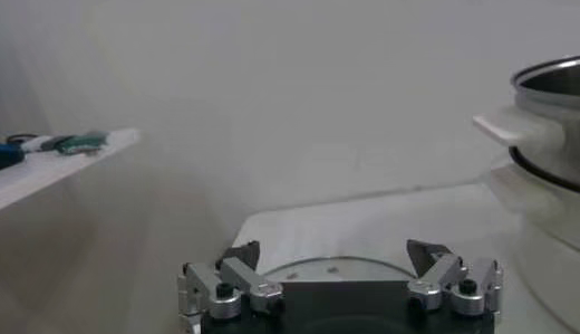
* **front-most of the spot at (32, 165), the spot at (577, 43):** The spot at (32, 165)
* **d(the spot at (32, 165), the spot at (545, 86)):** 589mm
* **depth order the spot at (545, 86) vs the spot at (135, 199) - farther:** The spot at (135, 199)
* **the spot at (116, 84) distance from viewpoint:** 661mm
